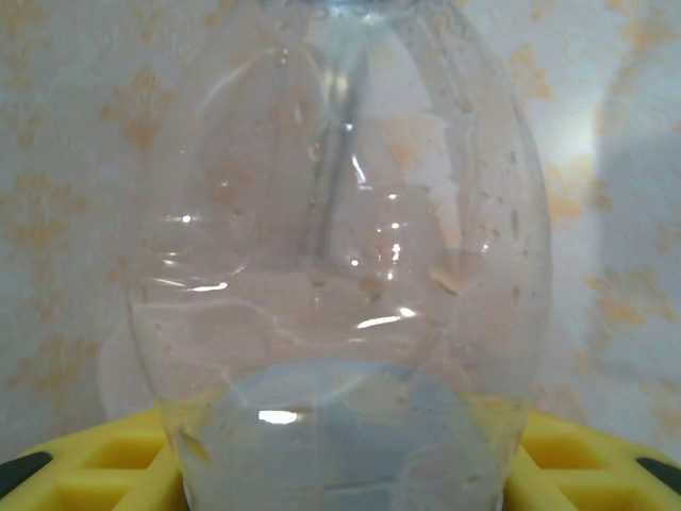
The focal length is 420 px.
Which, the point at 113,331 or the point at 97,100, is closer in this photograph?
the point at 97,100

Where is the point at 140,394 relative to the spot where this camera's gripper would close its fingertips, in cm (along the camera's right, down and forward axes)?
(-13.2, 5.8, 18.7)

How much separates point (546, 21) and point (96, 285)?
382mm

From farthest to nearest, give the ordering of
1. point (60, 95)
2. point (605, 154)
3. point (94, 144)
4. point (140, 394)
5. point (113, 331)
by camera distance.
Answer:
point (113, 331), point (605, 154), point (140, 394), point (94, 144), point (60, 95)

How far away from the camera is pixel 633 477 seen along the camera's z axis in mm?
59

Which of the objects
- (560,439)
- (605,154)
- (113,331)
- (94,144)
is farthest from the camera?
(113,331)

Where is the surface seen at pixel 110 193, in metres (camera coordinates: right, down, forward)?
(-0.152, -0.043, 0.281)

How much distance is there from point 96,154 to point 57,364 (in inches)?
6.35

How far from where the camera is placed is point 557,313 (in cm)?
35.1

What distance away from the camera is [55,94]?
0.230 metres

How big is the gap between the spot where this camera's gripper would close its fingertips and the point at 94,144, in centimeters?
24.7

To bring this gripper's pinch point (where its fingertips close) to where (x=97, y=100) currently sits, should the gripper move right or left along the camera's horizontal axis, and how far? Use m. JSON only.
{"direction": "left", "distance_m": 0.144}

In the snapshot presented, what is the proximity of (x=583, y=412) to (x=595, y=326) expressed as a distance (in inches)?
3.21

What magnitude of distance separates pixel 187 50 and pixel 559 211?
300 mm

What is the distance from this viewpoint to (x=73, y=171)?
256 millimetres

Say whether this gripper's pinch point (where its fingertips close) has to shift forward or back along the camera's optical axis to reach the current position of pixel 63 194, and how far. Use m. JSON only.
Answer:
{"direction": "forward", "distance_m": 0.163}

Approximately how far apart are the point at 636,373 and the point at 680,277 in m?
0.084

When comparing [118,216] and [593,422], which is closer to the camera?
[118,216]

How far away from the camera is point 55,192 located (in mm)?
253

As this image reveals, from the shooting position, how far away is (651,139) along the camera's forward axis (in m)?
0.285

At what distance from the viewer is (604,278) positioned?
32.3 centimetres

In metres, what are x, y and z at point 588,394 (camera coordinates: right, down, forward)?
(0.216, 0.117, 0.352)

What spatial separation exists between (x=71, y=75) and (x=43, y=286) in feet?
0.446

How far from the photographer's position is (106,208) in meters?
0.284

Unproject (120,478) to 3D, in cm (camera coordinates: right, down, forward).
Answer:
(-3.1, 3.3, 6.1)

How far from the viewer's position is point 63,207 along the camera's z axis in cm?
26.0

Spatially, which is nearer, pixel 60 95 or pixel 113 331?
pixel 60 95
